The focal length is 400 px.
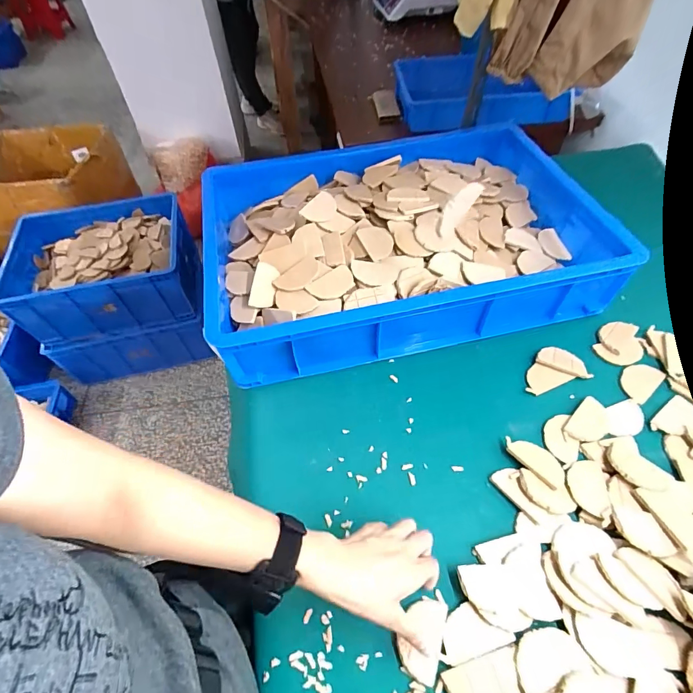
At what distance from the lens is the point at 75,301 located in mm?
1219

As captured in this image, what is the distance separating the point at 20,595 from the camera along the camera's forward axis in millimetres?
144

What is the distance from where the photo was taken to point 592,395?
55.4 centimetres

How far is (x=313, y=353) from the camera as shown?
58.5 cm

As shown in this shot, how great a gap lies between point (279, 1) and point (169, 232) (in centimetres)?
159.8

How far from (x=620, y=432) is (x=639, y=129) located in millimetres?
984

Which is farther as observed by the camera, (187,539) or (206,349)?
(206,349)

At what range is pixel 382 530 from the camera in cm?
39.7

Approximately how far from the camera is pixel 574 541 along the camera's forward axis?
43.7cm

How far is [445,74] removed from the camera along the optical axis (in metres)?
1.167

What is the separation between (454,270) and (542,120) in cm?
74.6

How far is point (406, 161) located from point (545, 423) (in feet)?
1.753

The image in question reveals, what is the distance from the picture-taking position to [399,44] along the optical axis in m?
1.489

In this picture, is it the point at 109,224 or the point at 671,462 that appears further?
the point at 109,224

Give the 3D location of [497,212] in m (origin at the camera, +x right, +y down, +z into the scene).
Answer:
(0.262, -0.232, 0.696)

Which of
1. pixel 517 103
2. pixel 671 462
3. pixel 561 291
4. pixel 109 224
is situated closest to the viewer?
pixel 671 462

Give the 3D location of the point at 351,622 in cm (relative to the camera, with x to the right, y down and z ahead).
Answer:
(0.5, 28.5, 41.4)

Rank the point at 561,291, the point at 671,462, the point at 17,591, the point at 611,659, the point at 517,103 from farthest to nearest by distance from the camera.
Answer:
the point at 517,103, the point at 561,291, the point at 671,462, the point at 611,659, the point at 17,591

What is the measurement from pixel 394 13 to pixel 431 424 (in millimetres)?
1672

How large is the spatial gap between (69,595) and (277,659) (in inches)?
12.50

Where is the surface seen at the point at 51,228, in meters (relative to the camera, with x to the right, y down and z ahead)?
(-1.026, -0.410, 1.394)

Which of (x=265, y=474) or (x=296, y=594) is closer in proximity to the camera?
(x=296, y=594)

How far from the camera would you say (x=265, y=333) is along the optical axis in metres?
0.491
